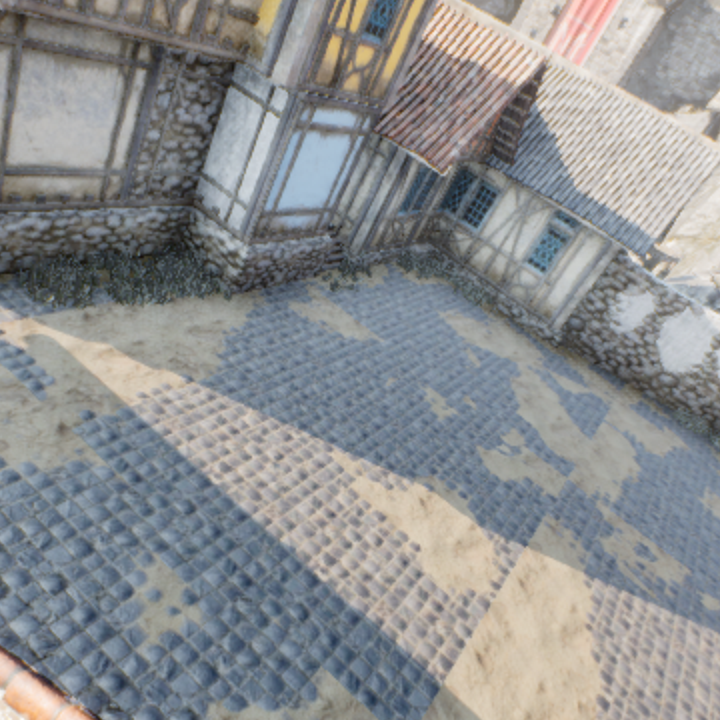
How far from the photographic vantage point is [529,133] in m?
19.8

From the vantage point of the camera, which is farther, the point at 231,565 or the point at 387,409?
the point at 387,409

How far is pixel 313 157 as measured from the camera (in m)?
13.3

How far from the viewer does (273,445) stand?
32.6 feet

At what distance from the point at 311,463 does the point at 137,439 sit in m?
2.73

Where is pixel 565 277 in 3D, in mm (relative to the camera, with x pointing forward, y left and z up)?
(19604, -5964, 2294)

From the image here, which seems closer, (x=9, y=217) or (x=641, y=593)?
(x=9, y=217)

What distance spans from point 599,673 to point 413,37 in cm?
1223

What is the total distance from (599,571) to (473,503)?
2.56 metres

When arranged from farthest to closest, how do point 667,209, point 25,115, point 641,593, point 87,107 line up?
point 667,209 > point 641,593 > point 87,107 > point 25,115

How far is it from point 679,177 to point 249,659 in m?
17.7

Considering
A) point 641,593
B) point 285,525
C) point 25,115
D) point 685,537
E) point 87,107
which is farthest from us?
point 685,537

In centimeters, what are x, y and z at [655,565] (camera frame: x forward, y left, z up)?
(1223, -564, -401)

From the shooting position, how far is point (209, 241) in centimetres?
1336

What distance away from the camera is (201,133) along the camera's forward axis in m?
12.7

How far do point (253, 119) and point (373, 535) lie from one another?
8.05 meters

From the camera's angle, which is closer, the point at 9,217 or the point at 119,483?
the point at 119,483

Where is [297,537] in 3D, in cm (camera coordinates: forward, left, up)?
(852, 88, -246)

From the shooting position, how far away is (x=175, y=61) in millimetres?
11171

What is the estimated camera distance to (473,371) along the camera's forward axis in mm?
15789

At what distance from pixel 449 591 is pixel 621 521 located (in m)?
5.68

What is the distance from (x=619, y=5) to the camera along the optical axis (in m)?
47.1

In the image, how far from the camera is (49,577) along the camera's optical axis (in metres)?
6.39
